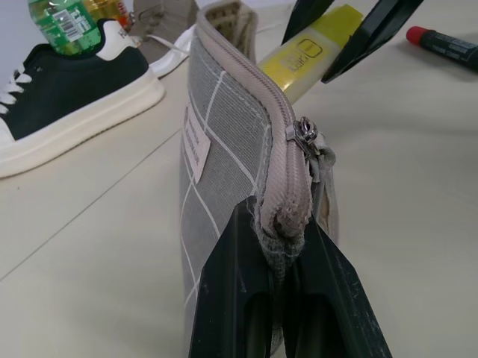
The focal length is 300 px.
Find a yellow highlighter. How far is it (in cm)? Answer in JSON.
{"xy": [297, 65], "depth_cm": 14.5}
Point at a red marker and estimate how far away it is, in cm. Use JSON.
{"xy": [460, 51], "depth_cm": 26.7}
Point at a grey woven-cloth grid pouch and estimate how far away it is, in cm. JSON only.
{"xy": [237, 156], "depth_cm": 11.3}
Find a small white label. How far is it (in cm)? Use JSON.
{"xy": [196, 141], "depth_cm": 14.5}
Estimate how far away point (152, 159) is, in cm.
28.6
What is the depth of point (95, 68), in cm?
34.0
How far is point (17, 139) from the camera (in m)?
0.327
